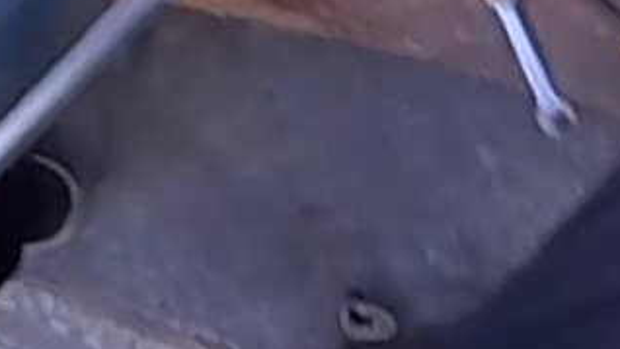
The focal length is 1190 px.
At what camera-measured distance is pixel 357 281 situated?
102.9 centimetres

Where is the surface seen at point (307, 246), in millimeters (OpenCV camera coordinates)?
(-2, 62, 1028)

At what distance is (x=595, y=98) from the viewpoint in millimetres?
978

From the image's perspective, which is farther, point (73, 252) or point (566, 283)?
point (73, 252)

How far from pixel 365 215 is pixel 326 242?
0.041 meters

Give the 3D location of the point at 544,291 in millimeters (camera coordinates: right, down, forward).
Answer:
(114, 57, 573)

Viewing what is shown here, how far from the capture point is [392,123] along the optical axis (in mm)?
1020

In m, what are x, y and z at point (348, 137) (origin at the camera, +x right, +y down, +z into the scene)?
(0.033, -0.032, 1.020)

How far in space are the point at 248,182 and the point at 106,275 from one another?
0.502ft

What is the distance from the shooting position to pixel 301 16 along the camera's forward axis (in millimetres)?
1014

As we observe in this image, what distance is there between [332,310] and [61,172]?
26.2cm

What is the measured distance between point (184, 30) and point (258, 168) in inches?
5.25

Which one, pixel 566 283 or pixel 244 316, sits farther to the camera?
pixel 244 316

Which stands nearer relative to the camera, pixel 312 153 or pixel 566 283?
pixel 566 283

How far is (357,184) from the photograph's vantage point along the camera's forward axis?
102.3cm

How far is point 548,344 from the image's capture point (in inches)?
22.45

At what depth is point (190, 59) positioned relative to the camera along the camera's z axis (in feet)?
3.366

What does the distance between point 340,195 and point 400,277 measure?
0.290ft

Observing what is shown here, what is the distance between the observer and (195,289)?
1.057m

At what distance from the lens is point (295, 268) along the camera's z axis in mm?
1037

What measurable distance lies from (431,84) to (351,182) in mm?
108
